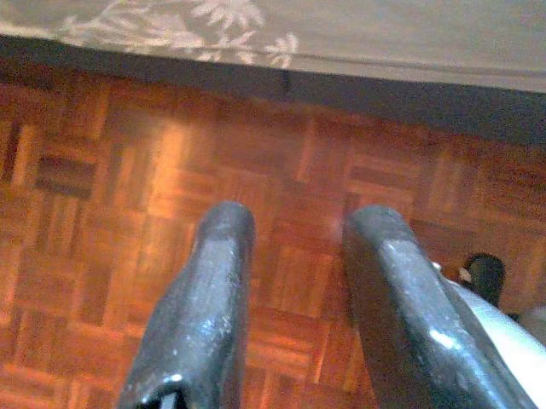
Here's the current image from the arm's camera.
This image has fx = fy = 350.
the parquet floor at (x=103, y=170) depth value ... 72.4 cm.
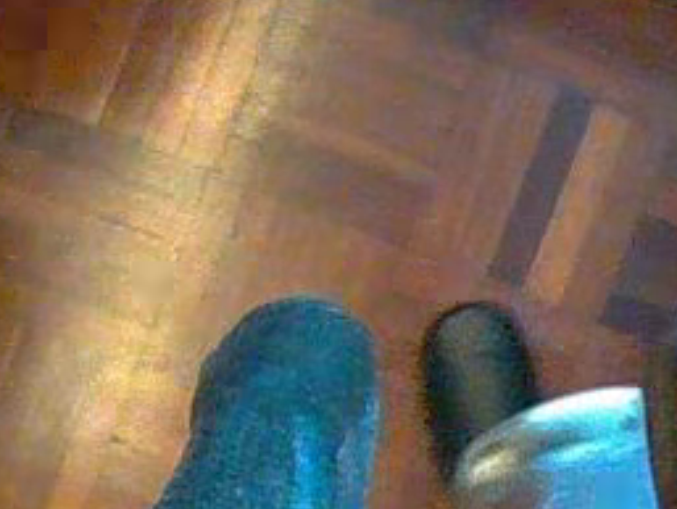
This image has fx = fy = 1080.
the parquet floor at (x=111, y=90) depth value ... 67.2 cm.
